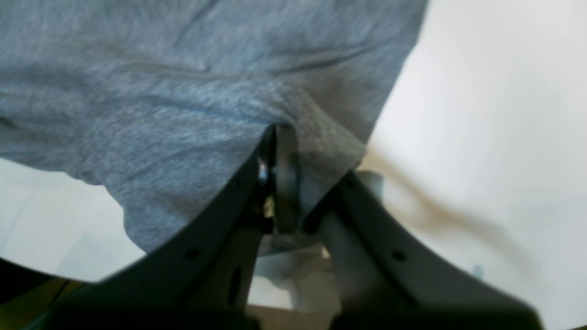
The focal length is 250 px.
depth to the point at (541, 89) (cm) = 13.5
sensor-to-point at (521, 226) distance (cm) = 15.3
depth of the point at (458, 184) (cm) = 15.2
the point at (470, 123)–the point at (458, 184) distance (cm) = 3.6
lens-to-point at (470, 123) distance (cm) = 14.4
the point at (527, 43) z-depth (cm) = 13.1
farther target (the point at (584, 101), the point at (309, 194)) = point at (584, 101)
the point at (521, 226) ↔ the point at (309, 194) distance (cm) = 15.1
